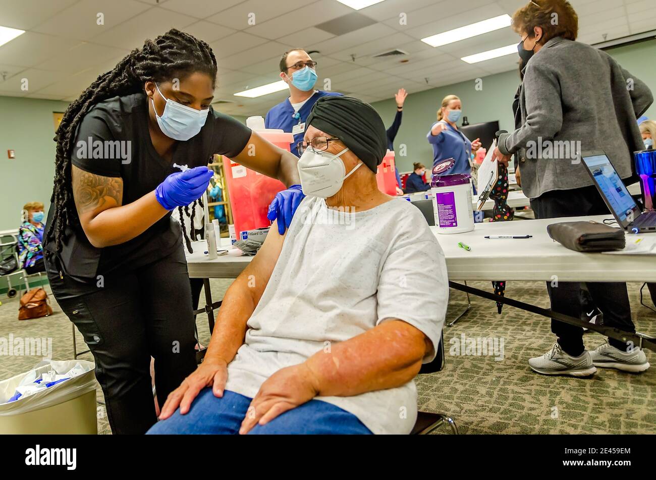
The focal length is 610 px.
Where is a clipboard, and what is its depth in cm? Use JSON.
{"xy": [487, 176], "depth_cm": 231.1}
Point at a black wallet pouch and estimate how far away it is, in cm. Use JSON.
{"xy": [587, 236], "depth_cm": 152.5}
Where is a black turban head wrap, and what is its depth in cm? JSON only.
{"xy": [352, 126], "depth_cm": 169.7}
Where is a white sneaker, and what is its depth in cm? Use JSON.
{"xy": [563, 363], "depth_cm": 264.3}
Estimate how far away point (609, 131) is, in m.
2.271
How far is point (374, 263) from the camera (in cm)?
159.2
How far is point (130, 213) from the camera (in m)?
1.687
